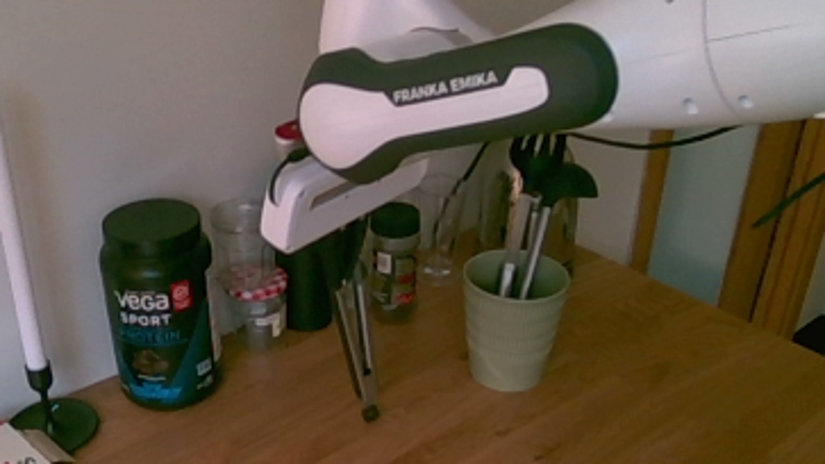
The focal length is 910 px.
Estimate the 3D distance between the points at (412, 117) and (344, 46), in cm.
16.1
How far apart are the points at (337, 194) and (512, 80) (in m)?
0.306
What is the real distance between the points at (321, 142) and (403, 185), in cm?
25.4
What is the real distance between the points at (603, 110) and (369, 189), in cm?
35.4
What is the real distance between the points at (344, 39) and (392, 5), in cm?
4.9
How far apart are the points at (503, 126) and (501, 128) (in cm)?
0.2
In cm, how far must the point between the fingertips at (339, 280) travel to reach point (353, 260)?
3.4
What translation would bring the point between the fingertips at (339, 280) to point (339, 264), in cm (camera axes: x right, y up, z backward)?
-0.1, 1.6, 3.4
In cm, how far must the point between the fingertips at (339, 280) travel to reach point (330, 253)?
4.3
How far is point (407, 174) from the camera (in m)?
0.889
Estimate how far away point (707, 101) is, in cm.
49.9
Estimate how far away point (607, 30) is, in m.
0.507
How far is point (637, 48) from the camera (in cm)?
50.2
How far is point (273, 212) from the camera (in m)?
0.804
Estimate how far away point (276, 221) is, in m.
0.806
